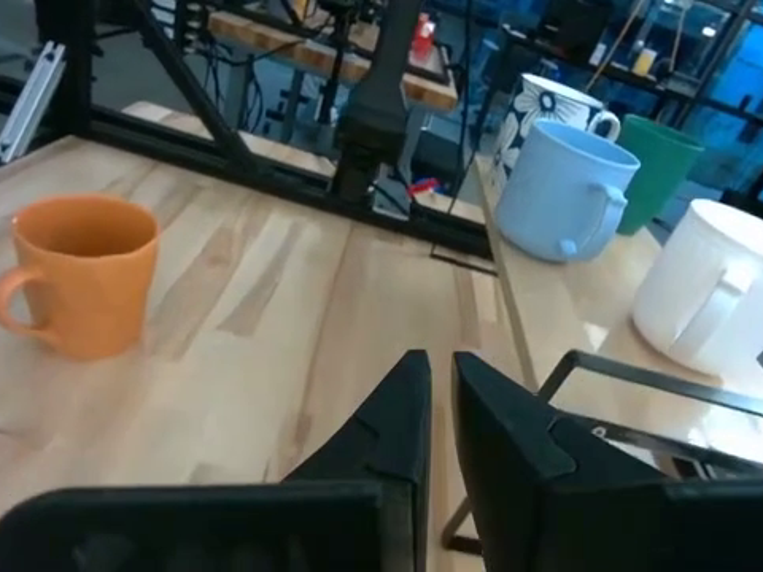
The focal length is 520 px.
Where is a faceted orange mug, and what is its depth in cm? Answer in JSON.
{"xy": [85, 235], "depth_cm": 37.9}
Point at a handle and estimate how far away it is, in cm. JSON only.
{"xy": [735, 280], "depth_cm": 28.1}
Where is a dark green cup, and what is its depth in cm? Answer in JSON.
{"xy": [668, 151], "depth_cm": 46.5}
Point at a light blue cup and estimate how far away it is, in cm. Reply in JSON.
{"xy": [561, 204], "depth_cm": 36.9}
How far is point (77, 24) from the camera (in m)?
0.581
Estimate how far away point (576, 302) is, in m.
0.367
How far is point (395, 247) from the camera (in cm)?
66.8
